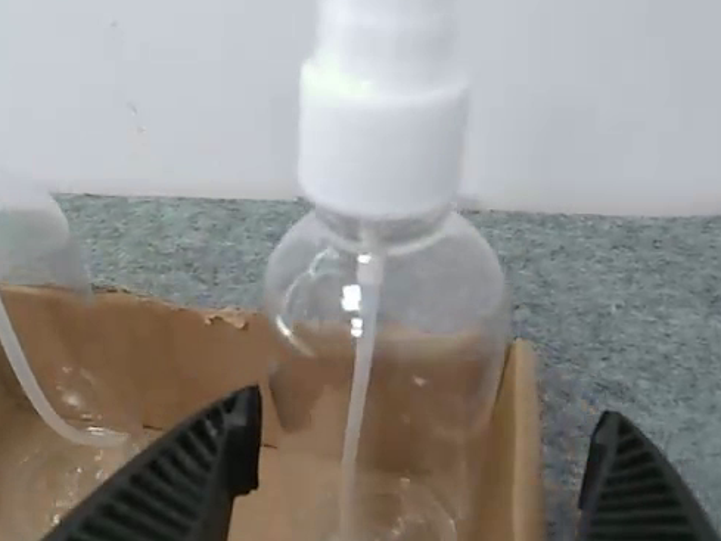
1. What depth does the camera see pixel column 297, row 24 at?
0.337 m
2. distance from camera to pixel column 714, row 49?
0.318 m
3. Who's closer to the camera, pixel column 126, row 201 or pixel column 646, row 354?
pixel column 646, row 354
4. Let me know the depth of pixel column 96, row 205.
0.413 m
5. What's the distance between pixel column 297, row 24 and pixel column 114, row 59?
0.108 m
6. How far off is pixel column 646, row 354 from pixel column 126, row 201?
0.305 m
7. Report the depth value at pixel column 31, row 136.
0.403 m
